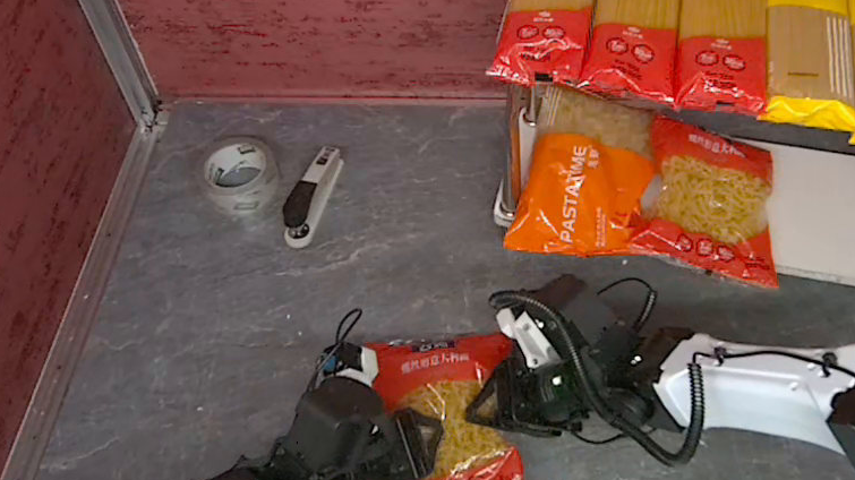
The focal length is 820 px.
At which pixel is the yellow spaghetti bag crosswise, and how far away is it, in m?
(812, 40), 0.780 m
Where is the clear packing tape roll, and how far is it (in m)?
(240, 172), 1.142 m
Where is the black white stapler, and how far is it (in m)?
(306, 199), 1.056 m
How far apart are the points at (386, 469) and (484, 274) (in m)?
0.328
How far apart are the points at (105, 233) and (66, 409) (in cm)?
27.9
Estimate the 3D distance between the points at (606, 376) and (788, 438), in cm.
18.0
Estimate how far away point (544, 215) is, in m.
0.970
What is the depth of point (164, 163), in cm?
116.6
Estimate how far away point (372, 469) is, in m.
0.746
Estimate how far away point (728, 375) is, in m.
0.610
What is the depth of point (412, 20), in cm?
115.0
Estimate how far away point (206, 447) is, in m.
0.903
